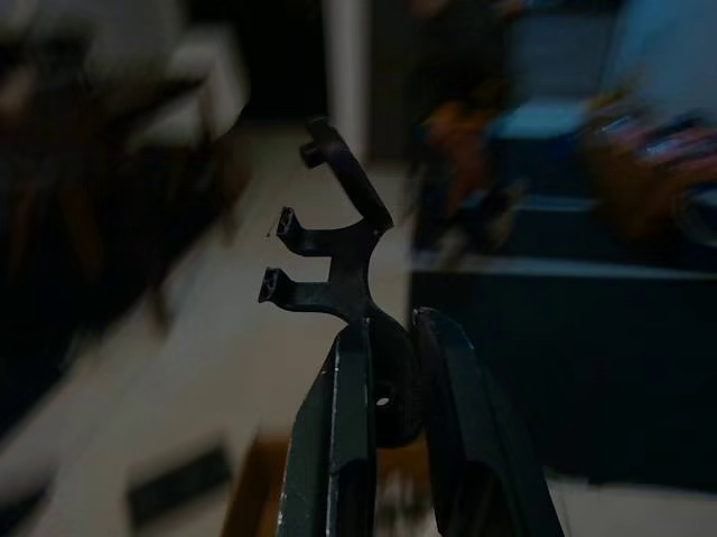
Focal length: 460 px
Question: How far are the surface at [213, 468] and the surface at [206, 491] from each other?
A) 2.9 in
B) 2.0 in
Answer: B

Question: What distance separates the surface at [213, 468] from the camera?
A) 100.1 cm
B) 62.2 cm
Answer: A

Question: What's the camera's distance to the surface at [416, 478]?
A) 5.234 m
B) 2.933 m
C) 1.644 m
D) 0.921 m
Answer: D

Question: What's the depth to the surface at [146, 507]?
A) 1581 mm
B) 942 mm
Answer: B

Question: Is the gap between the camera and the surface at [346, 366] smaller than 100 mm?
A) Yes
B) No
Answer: A

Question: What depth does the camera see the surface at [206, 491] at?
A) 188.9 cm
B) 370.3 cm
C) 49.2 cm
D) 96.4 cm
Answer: D

